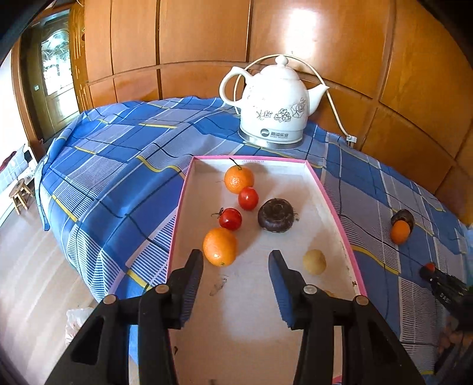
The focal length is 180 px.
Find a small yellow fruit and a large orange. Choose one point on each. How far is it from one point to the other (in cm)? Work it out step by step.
Small yellow fruit: pixel (314, 262), depth ≈ 16.4 cm
Large orange: pixel (219, 246), depth ≈ 16.5 cm
Offset across the image ≈ 9.6 cm
Depth offset = 16.5 - 16.4 = 0.1 cm
Distance = √(offset across the image² + depth offset²) = √(9.6² + 0.1²) = 9.6 cm
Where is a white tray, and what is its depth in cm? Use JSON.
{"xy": [235, 338], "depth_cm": 13.1}
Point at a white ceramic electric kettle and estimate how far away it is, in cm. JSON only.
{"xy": [276, 104], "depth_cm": 29.4}
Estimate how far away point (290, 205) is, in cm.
20.9
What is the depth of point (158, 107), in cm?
53.9
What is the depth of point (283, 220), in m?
0.198
